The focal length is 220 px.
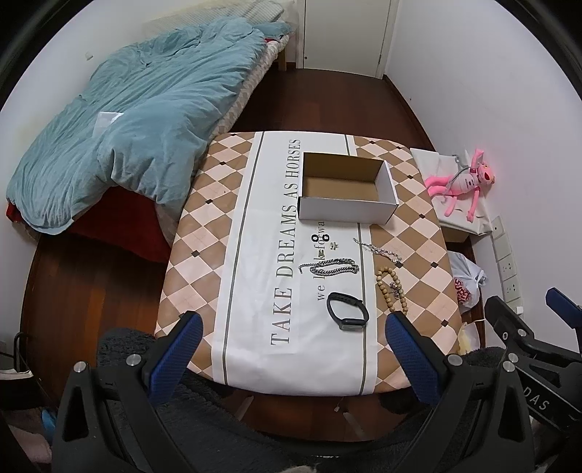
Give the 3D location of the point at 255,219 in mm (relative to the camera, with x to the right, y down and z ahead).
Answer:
(-70, -54, 424)

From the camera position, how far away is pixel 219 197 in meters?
0.448

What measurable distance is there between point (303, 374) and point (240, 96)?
884 mm

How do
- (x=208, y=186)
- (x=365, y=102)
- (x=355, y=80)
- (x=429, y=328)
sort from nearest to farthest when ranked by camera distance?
1. (x=429, y=328)
2. (x=208, y=186)
3. (x=365, y=102)
4. (x=355, y=80)

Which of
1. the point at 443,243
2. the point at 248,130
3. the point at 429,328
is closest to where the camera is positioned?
the point at 429,328

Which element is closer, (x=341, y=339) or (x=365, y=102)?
(x=341, y=339)

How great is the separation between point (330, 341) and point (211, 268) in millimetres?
237

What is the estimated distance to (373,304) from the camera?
354 millimetres

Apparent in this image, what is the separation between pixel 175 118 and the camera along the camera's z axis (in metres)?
0.386

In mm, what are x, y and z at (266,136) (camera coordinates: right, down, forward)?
(-70, -295, 541)

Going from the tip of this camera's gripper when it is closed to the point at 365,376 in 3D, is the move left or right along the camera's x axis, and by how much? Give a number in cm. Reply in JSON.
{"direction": "right", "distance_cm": 11.7}

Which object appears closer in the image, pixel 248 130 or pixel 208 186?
pixel 208 186

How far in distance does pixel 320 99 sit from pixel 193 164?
4.752 feet

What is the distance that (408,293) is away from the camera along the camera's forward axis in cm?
36.1

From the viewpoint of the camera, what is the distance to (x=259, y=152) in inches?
20.16

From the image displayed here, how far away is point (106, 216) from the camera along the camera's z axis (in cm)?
50.0

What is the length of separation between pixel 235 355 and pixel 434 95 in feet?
5.461

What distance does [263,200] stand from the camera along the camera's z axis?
44.4 centimetres

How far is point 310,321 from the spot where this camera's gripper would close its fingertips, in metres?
0.229

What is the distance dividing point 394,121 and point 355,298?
1.595 meters

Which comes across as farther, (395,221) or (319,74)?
(319,74)

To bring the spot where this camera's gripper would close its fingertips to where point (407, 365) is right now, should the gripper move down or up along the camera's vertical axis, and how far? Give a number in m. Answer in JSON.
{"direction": "down", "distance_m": 0.019}

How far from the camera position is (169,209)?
1.396 feet

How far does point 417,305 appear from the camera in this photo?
34.6 cm

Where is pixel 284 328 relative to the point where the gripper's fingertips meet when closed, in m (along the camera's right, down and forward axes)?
(-0.012, 0.093, 0.207)

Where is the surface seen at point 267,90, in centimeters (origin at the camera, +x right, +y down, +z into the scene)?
(-20.6, -131.1, 151.9)

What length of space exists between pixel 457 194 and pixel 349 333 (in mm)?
865
